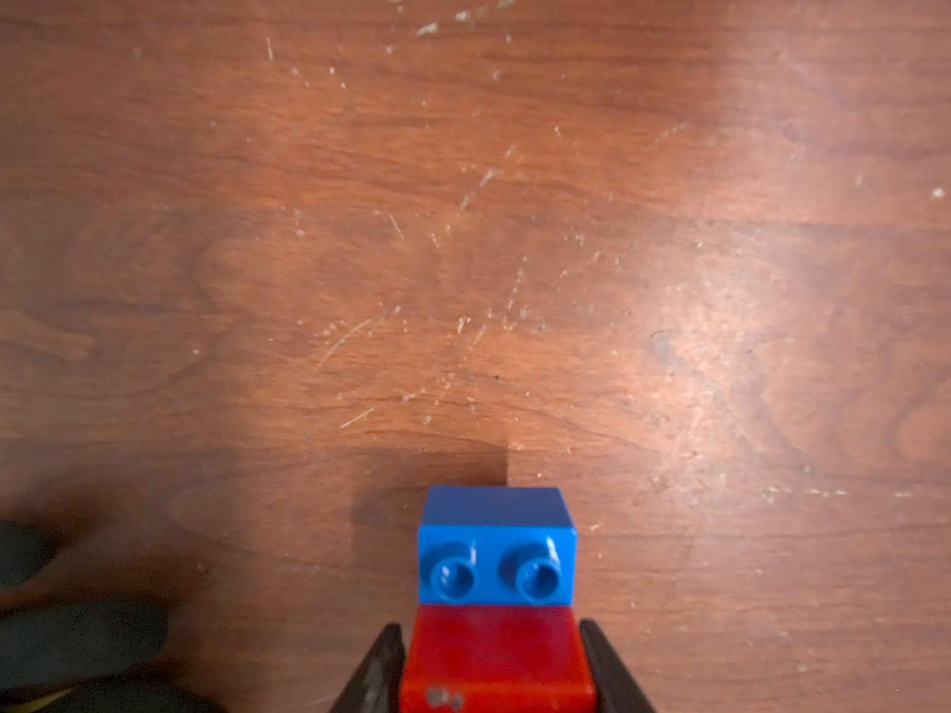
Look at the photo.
**Question:** To have my jaws aim straight at the small blue two-stud plastic brick, which way in my camera view: up or down? Answer in a sentence.
**Answer:** To be aimed dead at the small blue two-stud plastic brick, I should move in my camera view up.

